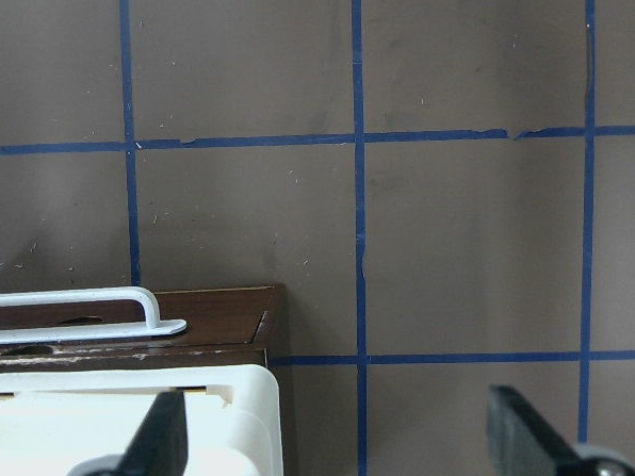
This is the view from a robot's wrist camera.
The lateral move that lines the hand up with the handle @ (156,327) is 12.6 cm to the left.
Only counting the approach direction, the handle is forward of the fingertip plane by 22.8 cm.
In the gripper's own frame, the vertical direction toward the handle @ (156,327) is down.
